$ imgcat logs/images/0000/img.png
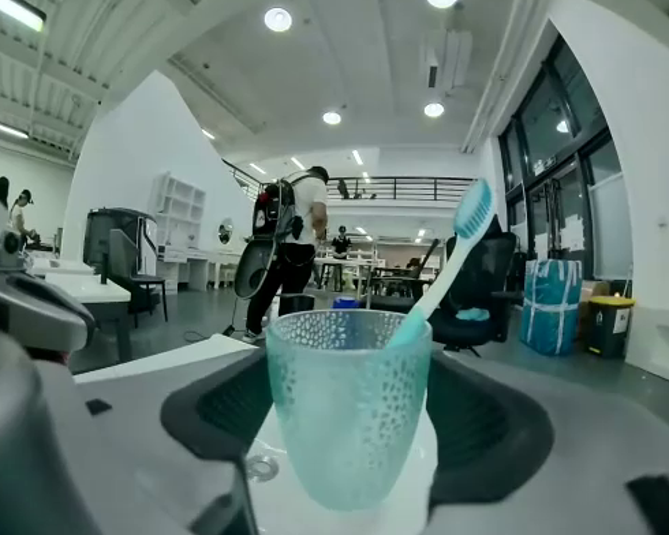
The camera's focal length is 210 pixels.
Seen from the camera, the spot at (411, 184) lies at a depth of 5.6 metres.
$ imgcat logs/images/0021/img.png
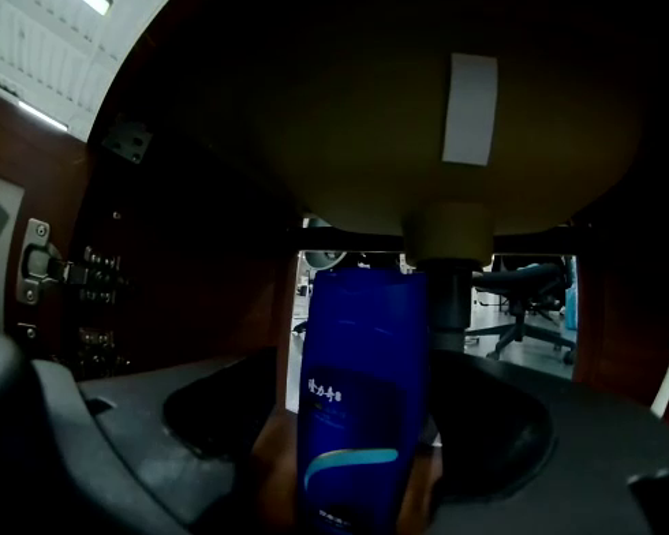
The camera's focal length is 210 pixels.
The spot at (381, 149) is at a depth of 0.1 metres.
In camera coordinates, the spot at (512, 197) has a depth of 0.1 metres.
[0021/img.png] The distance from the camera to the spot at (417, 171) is 0.1 metres.
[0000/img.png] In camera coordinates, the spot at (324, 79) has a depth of 4.0 metres.
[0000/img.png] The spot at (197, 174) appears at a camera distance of 3.2 metres.
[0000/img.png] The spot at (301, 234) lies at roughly 1.4 metres from the camera.
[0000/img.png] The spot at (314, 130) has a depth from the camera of 5.9 metres.
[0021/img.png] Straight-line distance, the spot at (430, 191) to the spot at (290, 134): 0.1 metres.
